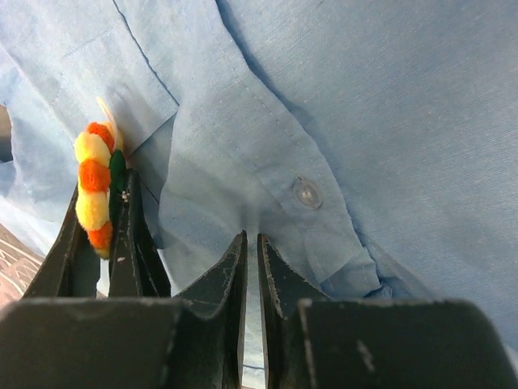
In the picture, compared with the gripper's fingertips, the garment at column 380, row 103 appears higher.
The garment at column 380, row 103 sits 87 millimetres from the gripper's fingertips.
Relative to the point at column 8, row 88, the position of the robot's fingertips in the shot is lower.
